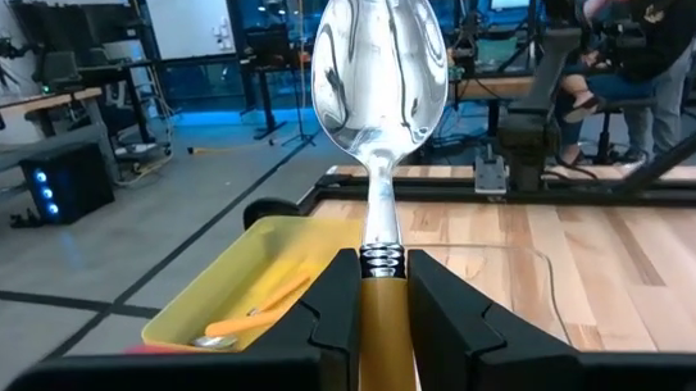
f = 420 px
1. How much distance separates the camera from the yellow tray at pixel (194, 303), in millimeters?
~433 millimeters
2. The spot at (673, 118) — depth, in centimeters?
~231.9 centimeters
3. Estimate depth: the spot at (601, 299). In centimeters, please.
~44.7 centimeters
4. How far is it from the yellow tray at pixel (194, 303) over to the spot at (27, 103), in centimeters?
~295.8 centimeters
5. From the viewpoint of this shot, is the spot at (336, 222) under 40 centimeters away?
no
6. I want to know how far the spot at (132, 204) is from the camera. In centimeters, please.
~299.7 centimeters
